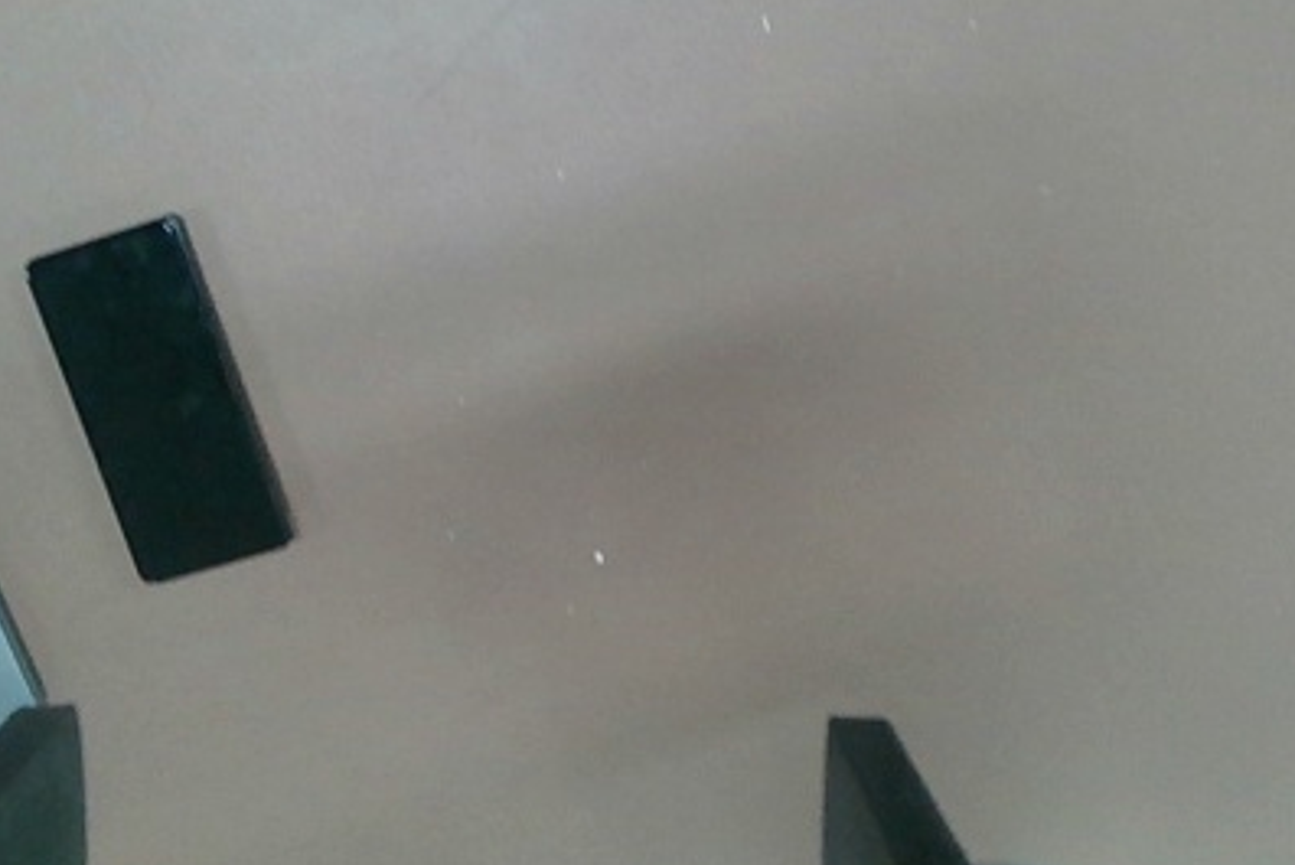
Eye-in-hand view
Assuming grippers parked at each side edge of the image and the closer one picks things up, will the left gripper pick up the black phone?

yes

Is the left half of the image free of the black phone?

no

